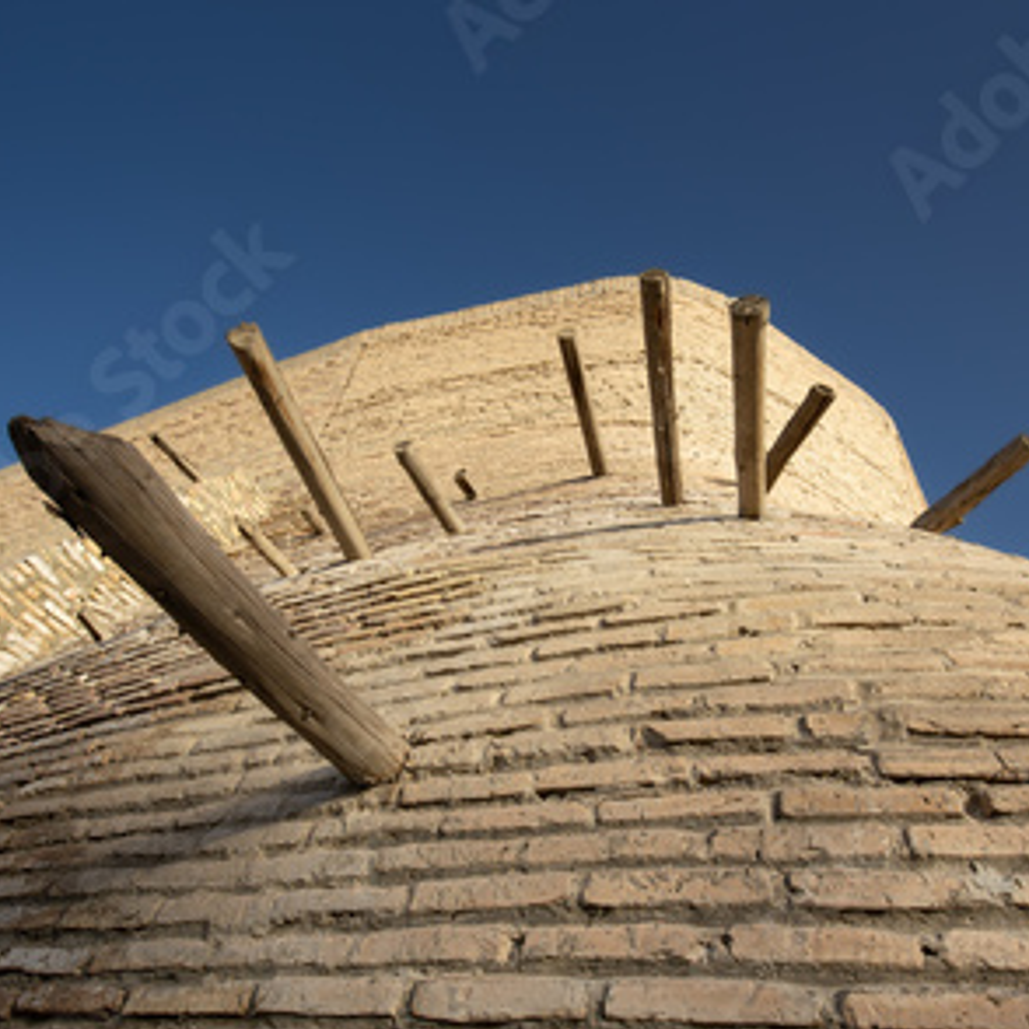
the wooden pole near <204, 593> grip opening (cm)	9.7
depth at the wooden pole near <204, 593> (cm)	106.2
